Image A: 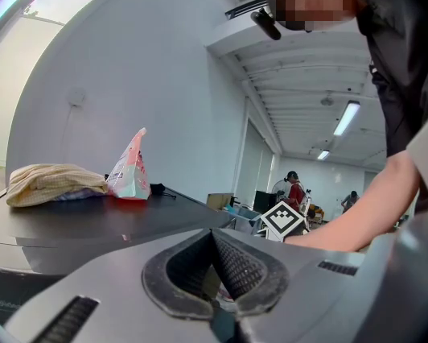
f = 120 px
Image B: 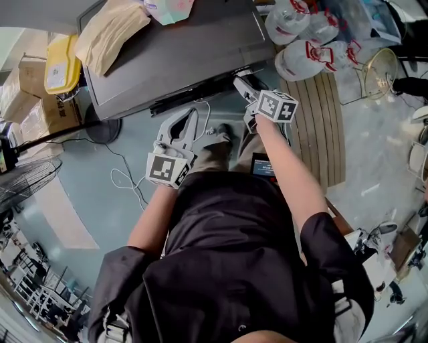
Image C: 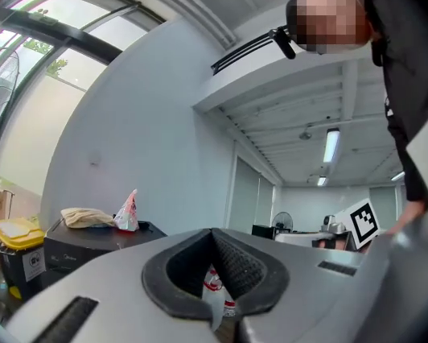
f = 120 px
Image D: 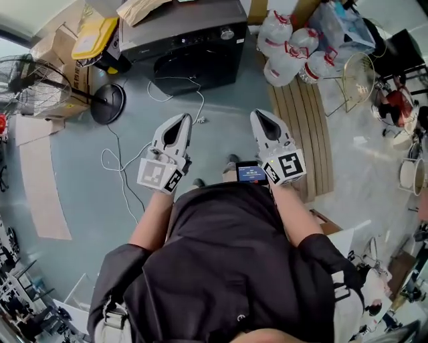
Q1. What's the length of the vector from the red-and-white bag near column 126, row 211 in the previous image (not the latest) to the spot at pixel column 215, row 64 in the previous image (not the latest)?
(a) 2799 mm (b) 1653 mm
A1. (a)

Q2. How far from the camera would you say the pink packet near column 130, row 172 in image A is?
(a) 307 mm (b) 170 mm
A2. (a)

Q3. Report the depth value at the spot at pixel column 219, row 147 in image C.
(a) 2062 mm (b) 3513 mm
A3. (a)

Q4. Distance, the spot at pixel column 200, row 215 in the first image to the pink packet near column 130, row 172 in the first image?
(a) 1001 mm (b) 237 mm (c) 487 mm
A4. (b)

